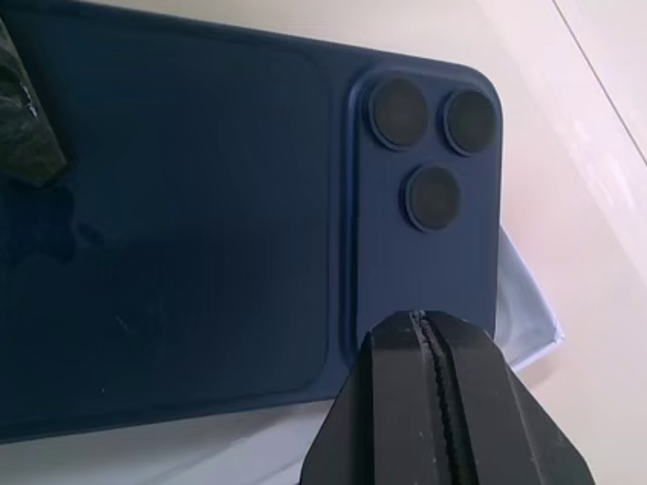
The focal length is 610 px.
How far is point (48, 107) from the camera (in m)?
0.098
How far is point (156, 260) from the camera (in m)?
0.106
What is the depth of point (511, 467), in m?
0.061
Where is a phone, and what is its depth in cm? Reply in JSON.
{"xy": [266, 195], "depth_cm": 11.4}
